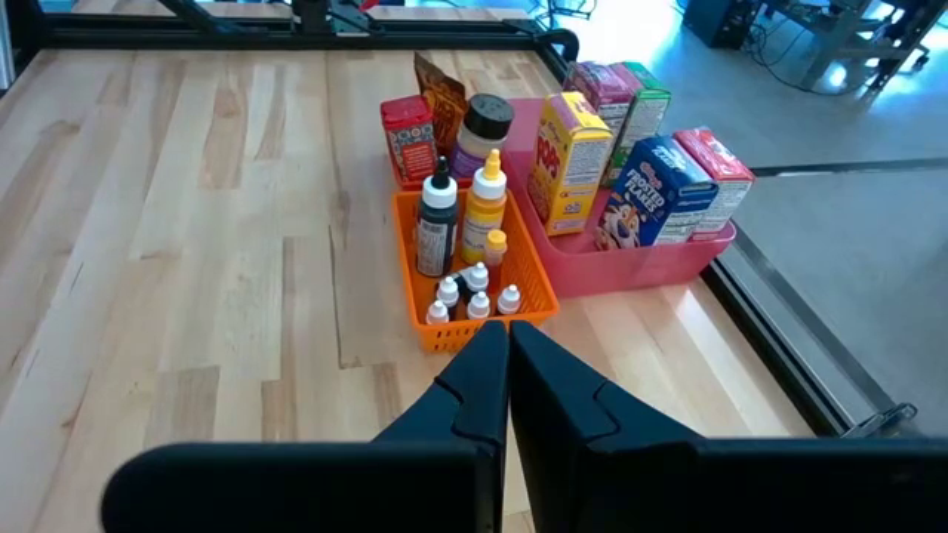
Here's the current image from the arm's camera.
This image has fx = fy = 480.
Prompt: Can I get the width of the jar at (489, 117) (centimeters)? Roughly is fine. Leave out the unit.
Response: 4

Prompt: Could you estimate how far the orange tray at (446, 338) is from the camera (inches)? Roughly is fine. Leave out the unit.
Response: 15

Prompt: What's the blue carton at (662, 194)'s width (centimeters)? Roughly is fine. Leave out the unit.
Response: 8

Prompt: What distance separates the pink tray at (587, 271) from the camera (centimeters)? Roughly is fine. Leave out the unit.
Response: 42

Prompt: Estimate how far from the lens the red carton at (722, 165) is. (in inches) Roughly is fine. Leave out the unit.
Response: 16

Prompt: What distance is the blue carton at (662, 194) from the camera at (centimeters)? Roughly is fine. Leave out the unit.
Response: 39

